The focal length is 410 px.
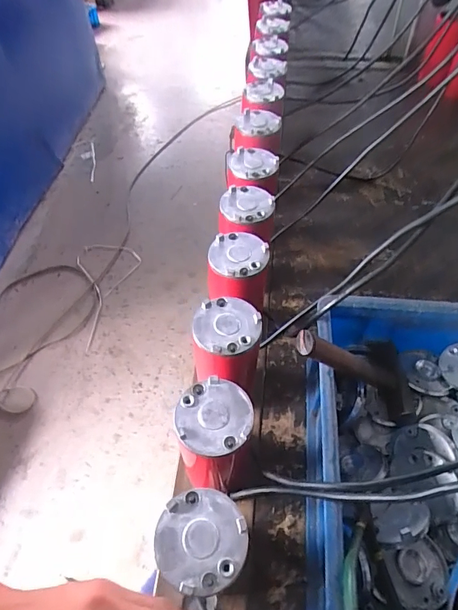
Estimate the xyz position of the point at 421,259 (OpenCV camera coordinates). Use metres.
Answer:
(0.338, -0.080, 0.722)

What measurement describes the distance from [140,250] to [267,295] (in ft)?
4.490

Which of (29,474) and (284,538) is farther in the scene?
(29,474)

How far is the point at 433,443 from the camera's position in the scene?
1.503ft

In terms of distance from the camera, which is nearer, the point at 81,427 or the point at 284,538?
the point at 284,538

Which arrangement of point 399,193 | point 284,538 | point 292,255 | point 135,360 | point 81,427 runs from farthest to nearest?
point 135,360
point 81,427
point 399,193
point 292,255
point 284,538

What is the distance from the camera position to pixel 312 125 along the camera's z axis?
106.7 centimetres

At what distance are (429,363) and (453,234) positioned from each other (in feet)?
1.103

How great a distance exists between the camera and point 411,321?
1.675 feet

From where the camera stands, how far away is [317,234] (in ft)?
2.676

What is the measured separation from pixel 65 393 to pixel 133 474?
1.318ft

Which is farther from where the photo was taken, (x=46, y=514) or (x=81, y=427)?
(x=81, y=427)

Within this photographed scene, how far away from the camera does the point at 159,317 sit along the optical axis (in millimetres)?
1721

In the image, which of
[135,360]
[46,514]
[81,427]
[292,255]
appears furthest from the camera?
[135,360]

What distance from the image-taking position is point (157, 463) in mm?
1347

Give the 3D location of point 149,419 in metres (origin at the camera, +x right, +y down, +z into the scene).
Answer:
(-0.276, 0.398, 1.421)

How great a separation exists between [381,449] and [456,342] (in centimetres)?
16.9

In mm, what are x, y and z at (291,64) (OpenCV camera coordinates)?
(176, -677, 1153)

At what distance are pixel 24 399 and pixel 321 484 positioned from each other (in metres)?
1.405

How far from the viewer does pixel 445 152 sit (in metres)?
0.985

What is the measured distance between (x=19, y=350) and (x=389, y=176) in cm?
145.6

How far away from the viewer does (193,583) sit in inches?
12.39

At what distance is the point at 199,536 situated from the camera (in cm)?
33.4
